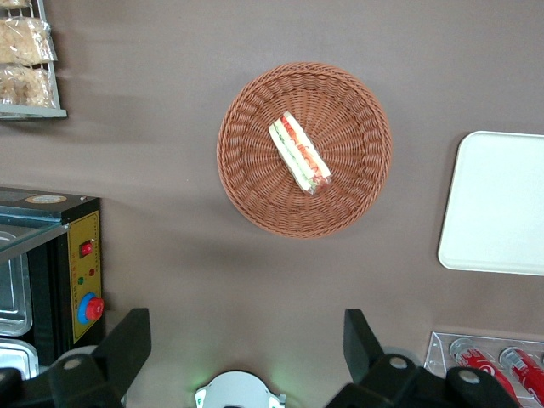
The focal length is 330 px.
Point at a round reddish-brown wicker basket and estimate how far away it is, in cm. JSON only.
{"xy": [255, 183], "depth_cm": 60.8}
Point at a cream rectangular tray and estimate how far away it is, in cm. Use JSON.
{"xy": [502, 204], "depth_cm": 61.3}
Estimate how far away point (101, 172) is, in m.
0.626
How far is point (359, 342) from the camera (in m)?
0.119
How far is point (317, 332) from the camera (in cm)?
69.2
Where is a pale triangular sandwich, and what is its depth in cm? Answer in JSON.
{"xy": [300, 152], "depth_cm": 51.4}
